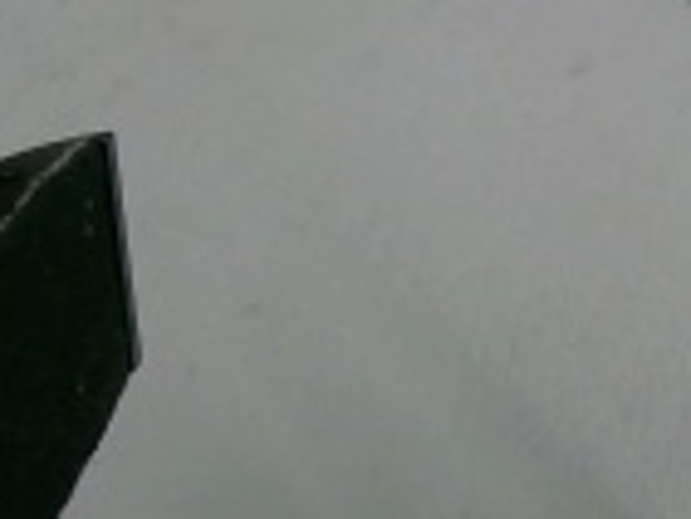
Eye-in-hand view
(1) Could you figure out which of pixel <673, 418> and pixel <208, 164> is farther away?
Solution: pixel <208, 164>
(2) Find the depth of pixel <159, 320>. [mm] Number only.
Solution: 187
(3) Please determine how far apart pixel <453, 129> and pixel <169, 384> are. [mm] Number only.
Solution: 70
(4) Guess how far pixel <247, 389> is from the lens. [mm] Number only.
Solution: 177
